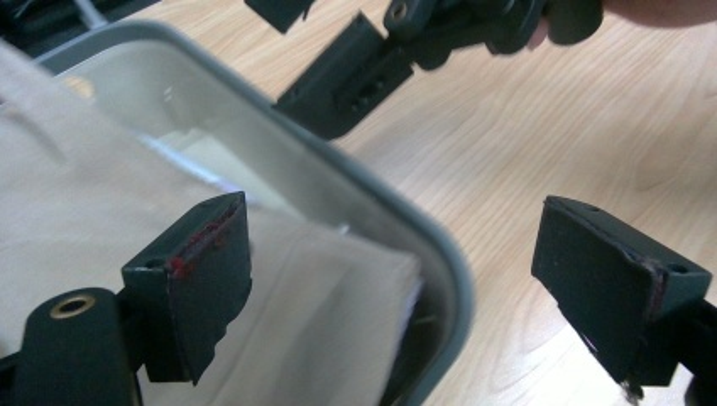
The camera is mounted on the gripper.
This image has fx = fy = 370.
Taking 40 cm as the threshold, is the spot at pixel (x=215, y=95) beyond it from the camera? Return a boolean.
False
From where the camera is, is the spot at pixel (x=601, y=202) the more distant one compared to the spot at pixel (x=670, y=335)? Return a boolean.
True
Depth reading at the spot at pixel (x=585, y=303), in cm? Just the number.
8.0
